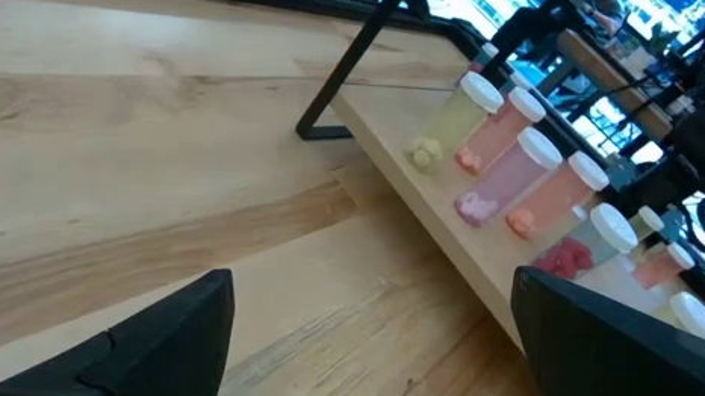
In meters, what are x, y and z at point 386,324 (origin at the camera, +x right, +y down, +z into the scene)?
(0.018, 0.068, 0.264)

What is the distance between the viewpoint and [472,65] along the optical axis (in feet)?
2.002

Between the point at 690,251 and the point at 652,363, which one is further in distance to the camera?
the point at 690,251

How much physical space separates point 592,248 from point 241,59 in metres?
0.260

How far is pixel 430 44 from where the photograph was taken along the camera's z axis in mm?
653

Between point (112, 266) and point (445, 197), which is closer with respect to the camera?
point (112, 266)

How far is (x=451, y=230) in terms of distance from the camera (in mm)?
282

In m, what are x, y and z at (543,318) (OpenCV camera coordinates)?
(0.036, 0.023, 0.095)

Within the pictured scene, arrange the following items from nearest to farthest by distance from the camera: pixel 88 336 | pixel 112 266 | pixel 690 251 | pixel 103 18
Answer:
pixel 88 336, pixel 112 266, pixel 103 18, pixel 690 251

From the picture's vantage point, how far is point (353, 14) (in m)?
0.541

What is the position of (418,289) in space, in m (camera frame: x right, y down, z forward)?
(0.040, 0.056, 0.300)

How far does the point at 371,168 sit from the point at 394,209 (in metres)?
0.037

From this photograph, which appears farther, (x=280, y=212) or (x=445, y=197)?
(x=445, y=197)

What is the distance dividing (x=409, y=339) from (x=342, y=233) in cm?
7.2

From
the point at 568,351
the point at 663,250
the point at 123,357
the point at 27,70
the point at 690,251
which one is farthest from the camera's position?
the point at 690,251

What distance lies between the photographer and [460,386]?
10.49 inches

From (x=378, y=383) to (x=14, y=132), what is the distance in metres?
0.201

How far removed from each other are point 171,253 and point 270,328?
5.6 centimetres

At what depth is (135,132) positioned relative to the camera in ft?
0.812

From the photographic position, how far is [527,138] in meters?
0.273

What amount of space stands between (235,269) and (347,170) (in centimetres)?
13.4

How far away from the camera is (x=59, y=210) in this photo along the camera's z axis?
19.6 centimetres

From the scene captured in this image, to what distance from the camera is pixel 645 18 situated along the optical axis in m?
3.377
